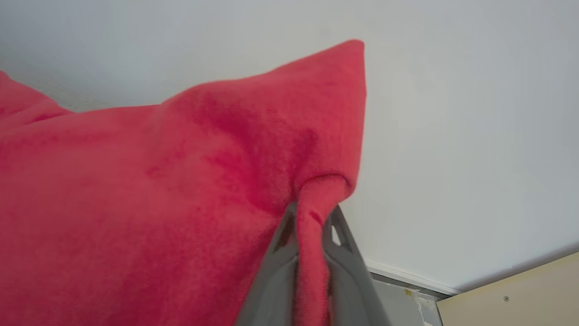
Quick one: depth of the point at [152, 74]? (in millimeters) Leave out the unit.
340

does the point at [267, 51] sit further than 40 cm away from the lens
no

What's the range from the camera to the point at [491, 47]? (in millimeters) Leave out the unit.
278

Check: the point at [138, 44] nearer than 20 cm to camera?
no

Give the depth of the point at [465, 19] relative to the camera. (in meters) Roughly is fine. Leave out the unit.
0.28

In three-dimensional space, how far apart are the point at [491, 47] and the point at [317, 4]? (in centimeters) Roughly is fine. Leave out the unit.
18

